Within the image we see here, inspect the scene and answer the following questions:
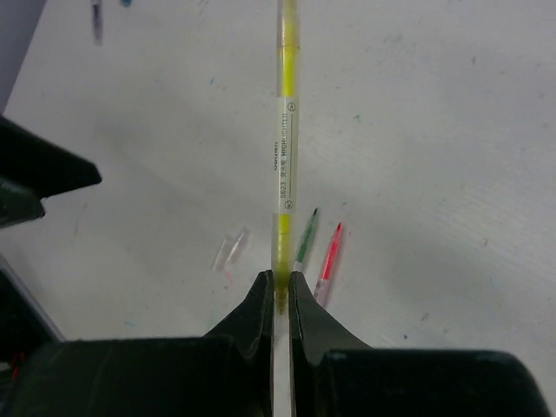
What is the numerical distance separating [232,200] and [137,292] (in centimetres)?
15.1

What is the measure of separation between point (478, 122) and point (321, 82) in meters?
0.126

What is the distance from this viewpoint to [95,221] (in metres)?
0.402

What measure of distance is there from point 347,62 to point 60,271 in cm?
41.4

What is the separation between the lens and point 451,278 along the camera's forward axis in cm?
23.4

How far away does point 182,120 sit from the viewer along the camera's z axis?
35.5cm

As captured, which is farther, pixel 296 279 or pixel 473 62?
pixel 473 62

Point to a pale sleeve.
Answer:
(287,21)

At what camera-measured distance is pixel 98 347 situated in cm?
3.4

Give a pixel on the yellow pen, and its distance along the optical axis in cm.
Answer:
(286, 130), 14.1 cm

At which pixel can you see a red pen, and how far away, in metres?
[330, 252], 0.268 metres

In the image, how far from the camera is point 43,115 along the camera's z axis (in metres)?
0.469

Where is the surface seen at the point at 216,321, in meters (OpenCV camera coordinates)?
(-0.063, 0.099, 0.316)

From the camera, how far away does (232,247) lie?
1.031ft

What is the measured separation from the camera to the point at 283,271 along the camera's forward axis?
0.463 ft

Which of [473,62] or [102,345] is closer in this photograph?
[102,345]

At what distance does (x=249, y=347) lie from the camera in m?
0.069

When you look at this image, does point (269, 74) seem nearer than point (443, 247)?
No

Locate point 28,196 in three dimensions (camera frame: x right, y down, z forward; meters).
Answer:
(-0.113, -0.008, 0.148)

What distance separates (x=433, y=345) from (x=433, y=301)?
1.20 inches

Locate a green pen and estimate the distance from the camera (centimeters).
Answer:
(306, 235), 27.9 centimeters
